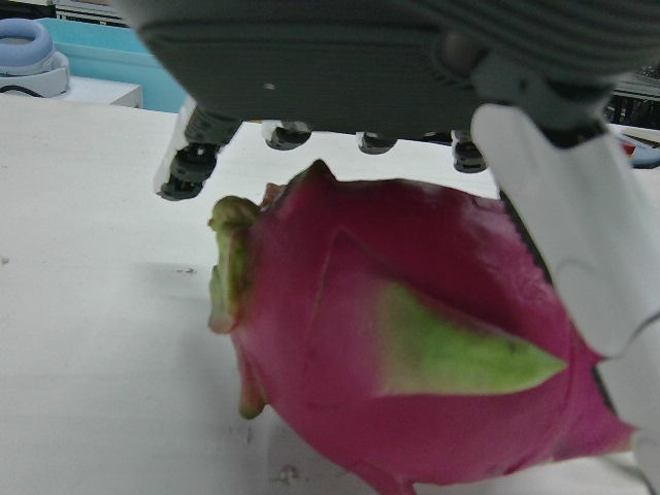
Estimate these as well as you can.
(1) Of the point at (100, 431) and the point at (460, 356), which lies nearer to the camera?
Solution: the point at (460, 356)
(2) Of the point at (459, 303) and the point at (538, 81), which lies nearer to the camera?
Solution: the point at (538, 81)
(3) Of the point at (555, 131) and the point at (471, 382), which lies nearer to the camera?
Solution: the point at (555, 131)
